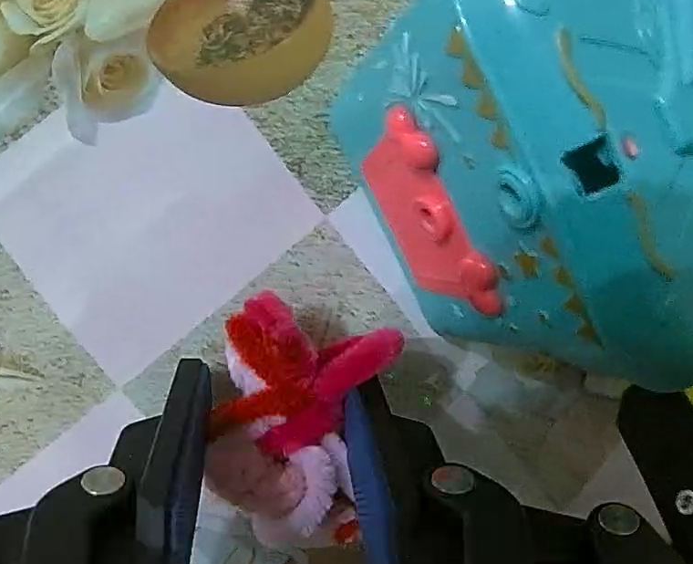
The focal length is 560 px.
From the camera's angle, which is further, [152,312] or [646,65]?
[152,312]

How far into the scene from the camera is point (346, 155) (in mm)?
140

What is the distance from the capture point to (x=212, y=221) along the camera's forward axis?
0.429 ft

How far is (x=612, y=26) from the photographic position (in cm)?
6.3

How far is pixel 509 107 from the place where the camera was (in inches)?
2.64

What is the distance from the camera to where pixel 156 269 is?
12.6 centimetres

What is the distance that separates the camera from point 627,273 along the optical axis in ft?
0.219

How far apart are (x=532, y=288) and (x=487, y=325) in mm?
27

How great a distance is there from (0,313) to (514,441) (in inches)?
5.68

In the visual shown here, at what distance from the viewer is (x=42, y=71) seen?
0.373 feet

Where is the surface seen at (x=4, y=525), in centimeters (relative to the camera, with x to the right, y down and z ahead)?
(-5.1, 3.9, 6.9)

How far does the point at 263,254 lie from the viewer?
0.135m

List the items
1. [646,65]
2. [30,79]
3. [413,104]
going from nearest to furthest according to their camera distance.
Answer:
[646,65]
[413,104]
[30,79]

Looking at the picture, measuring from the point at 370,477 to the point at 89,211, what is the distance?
87 millimetres

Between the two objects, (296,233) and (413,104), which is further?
(296,233)

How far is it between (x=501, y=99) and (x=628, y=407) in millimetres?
95

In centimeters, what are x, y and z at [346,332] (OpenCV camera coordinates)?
(0.0, 1.3, 14.2)

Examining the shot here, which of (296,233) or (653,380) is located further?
(296,233)

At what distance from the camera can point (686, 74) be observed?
6.6 centimetres

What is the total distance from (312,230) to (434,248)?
3.8cm

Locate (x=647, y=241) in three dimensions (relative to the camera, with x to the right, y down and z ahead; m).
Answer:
(0.039, -0.004, 0.065)

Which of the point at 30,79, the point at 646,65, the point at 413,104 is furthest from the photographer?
the point at 30,79
